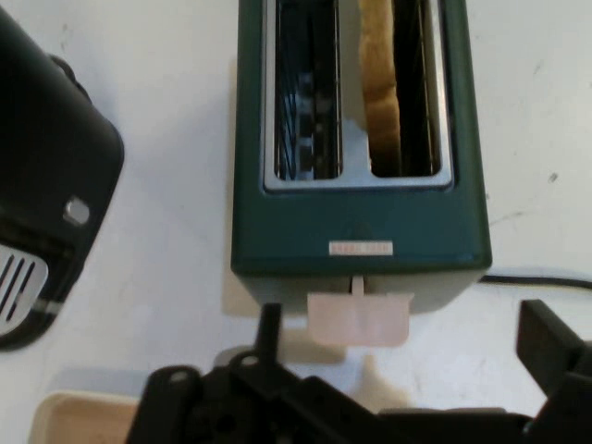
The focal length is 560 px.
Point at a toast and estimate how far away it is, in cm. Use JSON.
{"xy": [382, 88], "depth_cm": 25.6}
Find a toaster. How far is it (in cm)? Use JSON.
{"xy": [361, 222], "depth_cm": 26.6}
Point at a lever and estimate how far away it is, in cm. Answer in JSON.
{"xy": [358, 317], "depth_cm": 27.1}
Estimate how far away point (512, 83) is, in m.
0.454
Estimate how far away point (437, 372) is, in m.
0.396
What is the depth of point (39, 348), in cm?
42.4
